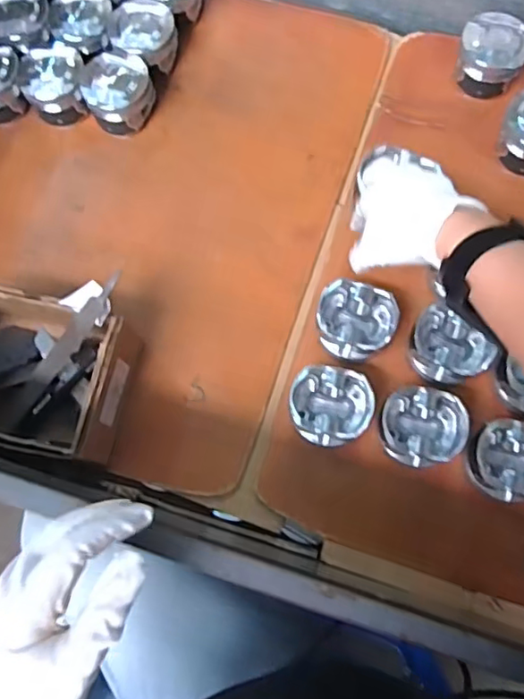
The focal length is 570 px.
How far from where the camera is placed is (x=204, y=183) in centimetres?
70.4

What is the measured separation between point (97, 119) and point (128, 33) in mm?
111

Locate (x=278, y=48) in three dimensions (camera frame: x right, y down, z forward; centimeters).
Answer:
(2.2, -39.9, 76.1)

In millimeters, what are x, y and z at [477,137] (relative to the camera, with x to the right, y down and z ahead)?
(270, -266, 712)

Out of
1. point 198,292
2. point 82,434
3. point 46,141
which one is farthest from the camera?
point 46,141

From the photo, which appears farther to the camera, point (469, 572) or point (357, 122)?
point (357, 122)

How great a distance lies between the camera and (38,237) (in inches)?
28.46

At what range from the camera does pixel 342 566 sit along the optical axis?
0.592 meters

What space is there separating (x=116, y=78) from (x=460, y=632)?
69.5cm

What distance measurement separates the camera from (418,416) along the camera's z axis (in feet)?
1.995

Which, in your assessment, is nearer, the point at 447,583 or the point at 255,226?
the point at 447,583

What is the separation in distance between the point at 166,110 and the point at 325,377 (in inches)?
16.31

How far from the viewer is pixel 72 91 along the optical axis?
72.0 cm

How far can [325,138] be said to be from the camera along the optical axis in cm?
71.0

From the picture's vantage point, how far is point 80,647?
29.4 cm

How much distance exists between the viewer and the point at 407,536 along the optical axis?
0.622m

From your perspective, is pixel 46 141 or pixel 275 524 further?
pixel 46 141

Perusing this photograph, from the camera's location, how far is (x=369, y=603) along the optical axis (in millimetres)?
388

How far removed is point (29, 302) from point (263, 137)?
34.6cm

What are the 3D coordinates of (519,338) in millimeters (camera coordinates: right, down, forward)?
(172, -7, 377)

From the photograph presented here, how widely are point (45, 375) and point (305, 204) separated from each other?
35.7 cm

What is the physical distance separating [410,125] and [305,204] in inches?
7.00

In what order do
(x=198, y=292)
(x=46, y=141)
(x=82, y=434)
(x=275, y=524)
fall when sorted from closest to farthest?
1. (x=82, y=434)
2. (x=275, y=524)
3. (x=198, y=292)
4. (x=46, y=141)
